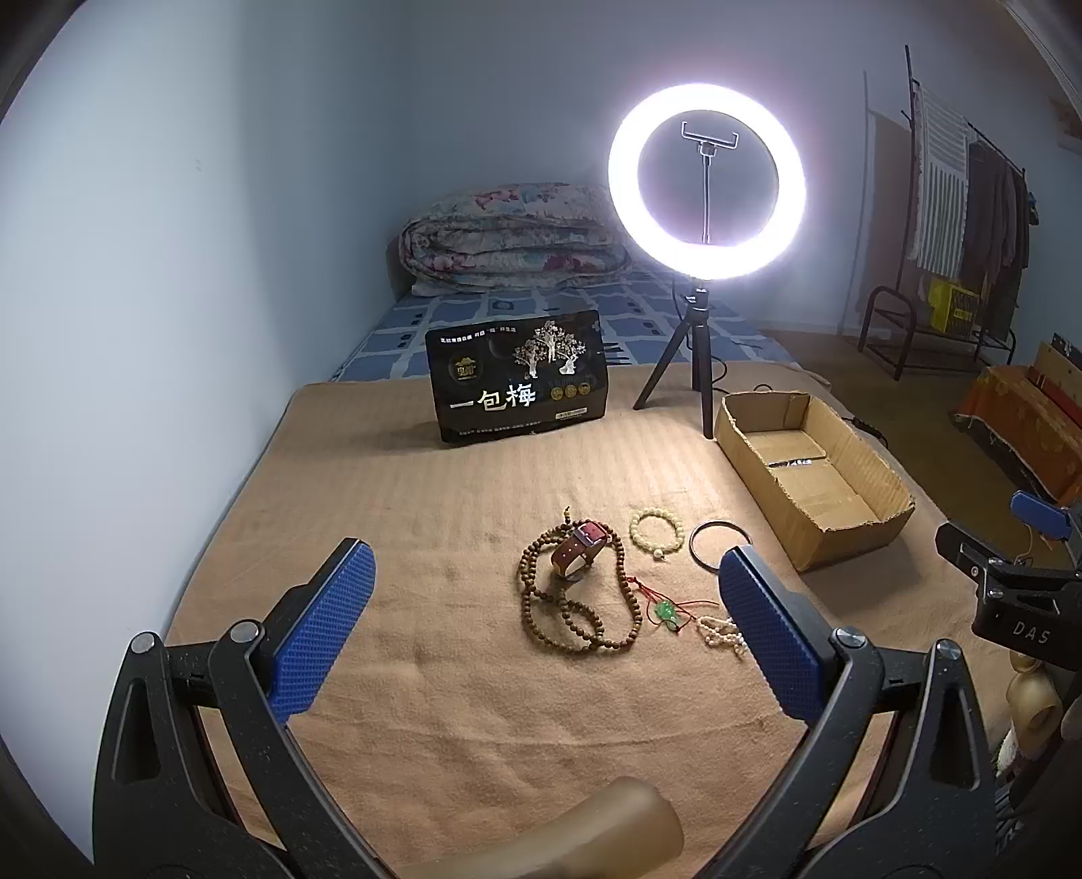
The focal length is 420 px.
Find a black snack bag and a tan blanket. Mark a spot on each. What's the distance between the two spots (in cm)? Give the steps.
Black snack bag: pixel (527, 373), depth ≈ 54.5 cm
Tan blanket: pixel (448, 733), depth ≈ 24.2 cm
Offset in the image plane ≈ 30.3 cm
Depth offset = 54.5 - 24.2 = 30.3 cm
Total distance = √(offset in the image plane² + depth offset²) = √(30.3² + 30.3²) = 42.9 cm
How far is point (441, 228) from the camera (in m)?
1.101
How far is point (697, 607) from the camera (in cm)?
33.1
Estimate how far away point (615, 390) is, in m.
0.670
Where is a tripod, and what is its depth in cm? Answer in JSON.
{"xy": [696, 312], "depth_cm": 52.8}
